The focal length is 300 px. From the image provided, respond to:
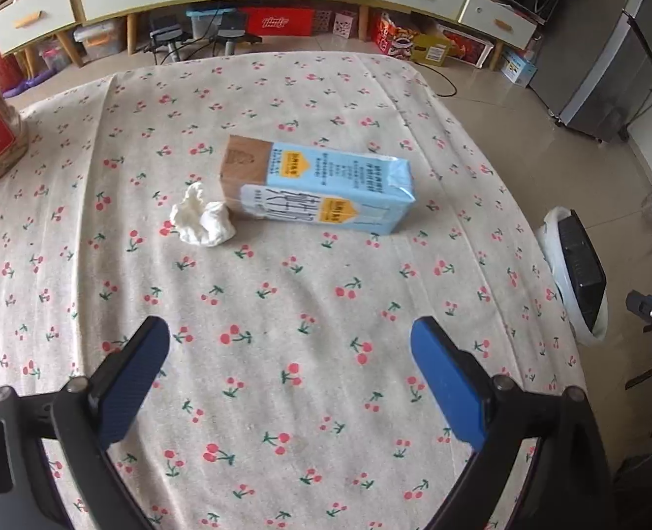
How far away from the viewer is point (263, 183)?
0.533 ft

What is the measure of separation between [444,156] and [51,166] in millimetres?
374

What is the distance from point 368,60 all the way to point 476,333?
1.078 ft

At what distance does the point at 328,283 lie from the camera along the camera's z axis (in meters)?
0.196

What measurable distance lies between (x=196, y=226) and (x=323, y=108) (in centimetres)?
17.1

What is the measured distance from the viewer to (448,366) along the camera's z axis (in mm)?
87

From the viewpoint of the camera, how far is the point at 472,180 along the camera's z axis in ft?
0.884

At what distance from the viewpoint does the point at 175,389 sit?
0.151 meters

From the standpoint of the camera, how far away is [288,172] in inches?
6.48

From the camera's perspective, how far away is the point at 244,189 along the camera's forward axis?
0.167 m

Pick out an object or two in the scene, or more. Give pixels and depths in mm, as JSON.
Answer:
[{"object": "crumpled tissue", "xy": [203, 221], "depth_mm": 178}, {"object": "cherry-print tablecloth", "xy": [302, 420], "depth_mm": 160}, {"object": "light-blue carton", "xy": [322, 186], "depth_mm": 166}]

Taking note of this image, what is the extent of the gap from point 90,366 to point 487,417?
0.649ft

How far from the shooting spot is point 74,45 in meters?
0.552

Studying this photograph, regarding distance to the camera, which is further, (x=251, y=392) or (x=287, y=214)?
(x=287, y=214)

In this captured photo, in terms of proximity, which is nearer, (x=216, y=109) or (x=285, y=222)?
(x=285, y=222)

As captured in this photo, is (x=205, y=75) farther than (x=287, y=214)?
Yes

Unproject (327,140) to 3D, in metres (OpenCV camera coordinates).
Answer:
(0.003, -0.106, 0.246)

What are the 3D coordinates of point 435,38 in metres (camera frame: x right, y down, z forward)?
(0.452, -0.837, 0.858)
